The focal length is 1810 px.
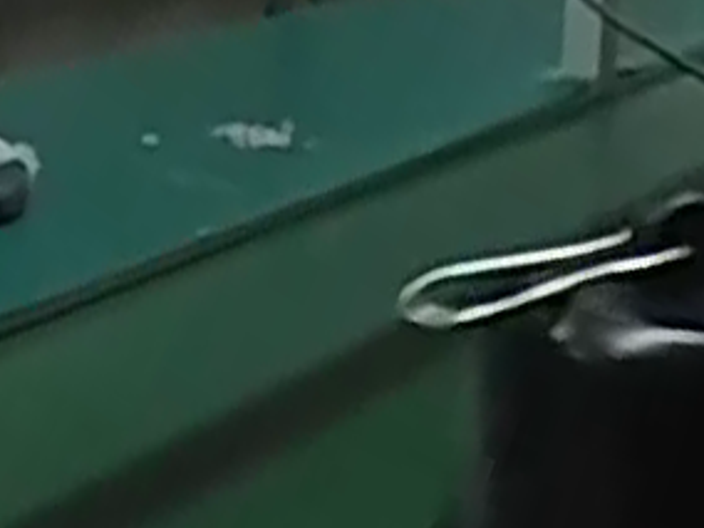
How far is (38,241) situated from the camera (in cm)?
119.9

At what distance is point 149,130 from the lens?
4.567ft

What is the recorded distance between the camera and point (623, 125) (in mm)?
1621

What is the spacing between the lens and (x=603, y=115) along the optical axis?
63.58 inches

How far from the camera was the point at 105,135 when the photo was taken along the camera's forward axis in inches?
51.60

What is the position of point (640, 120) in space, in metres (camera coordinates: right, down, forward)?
(0.258, -0.129, 1.607)

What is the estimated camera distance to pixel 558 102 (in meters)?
1.611

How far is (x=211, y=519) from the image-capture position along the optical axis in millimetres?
838

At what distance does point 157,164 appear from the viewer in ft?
4.337

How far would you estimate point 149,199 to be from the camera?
126.7 centimetres

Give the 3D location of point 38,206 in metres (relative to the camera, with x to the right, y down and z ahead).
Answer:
(-0.207, -0.038, 1.222)

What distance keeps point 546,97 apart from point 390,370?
0.724 meters

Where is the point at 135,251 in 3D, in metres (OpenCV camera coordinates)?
(-0.143, -0.008, 1.223)
